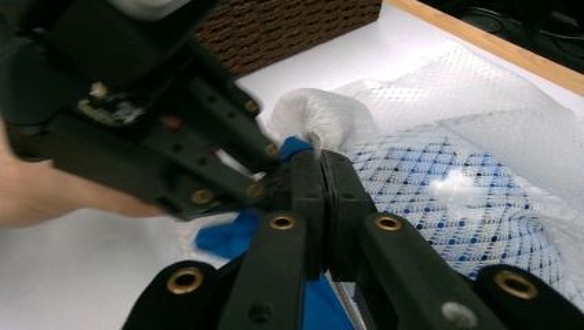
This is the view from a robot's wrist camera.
point 154,175 camera depth = 10.2 cm
point 380,63 distance to camera = 32.8 cm
point 426,253 z distance from camera = 6.1 cm
farther from viewpoint point 345,55 vs point 42,44 = point 345,55
